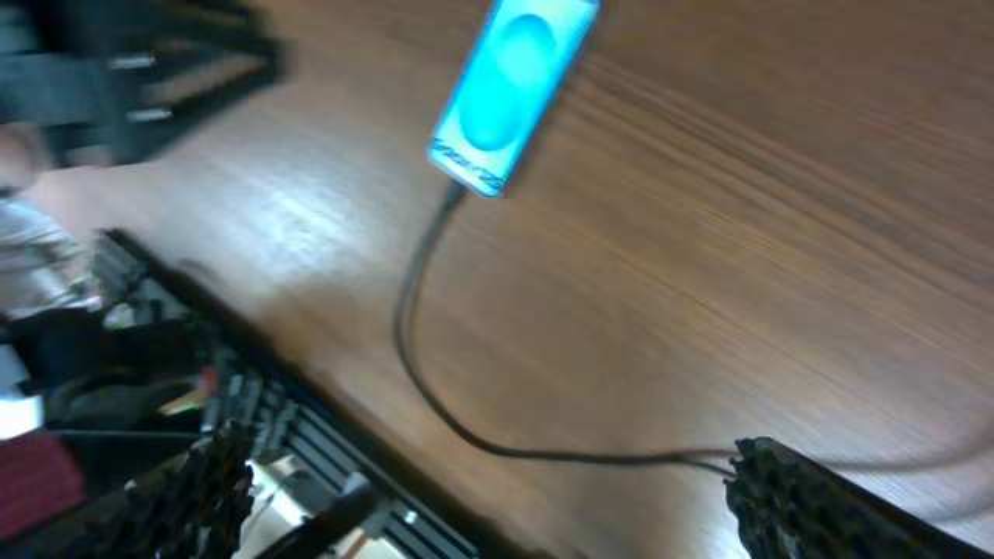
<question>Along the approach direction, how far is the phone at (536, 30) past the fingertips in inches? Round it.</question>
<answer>12 in</answer>
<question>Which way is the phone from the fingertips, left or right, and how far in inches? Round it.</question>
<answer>right 1 in</answer>
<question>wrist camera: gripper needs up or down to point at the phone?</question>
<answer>up</answer>
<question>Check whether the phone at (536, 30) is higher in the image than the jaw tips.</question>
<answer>yes</answer>
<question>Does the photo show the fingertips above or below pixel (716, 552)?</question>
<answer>above</answer>
